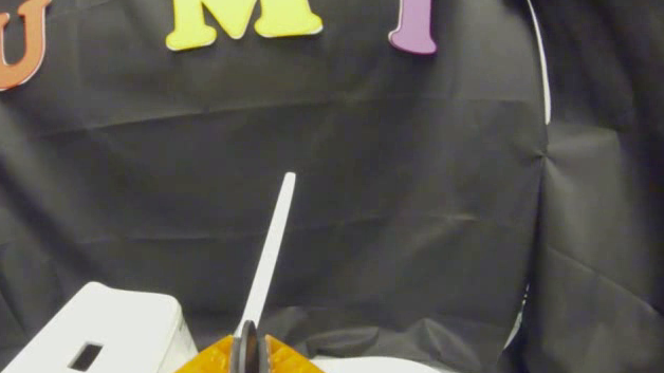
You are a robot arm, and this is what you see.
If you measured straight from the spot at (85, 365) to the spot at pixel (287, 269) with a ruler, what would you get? 0.796 m
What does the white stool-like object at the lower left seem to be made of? It seems to be made of plastic.
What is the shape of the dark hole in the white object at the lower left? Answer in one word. Rectangular
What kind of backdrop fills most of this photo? A dark, creased sheet hangs across most of the view.
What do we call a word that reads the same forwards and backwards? It is called a palindrome.
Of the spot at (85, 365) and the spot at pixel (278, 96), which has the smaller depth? The spot at (85, 365)
